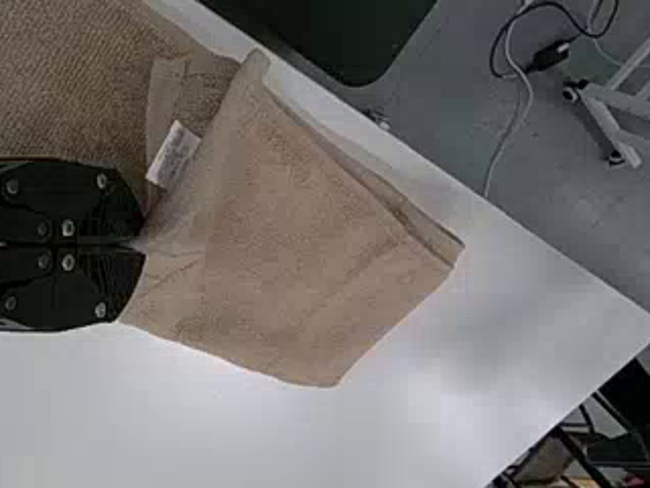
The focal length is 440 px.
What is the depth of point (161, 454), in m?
0.41
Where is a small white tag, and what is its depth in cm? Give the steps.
Location: (179, 145)
Opposite edges: (158, 185), (188, 130)
Apparent size = √((188 - 158)² + (185 - 130)²) = 63 px
Actual size ≈ 3.3 cm
Distance = focal length × actual size / apparent size = 440 × 3.3 / 63 = 23.0 cm
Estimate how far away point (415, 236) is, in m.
0.32
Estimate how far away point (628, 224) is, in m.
1.86
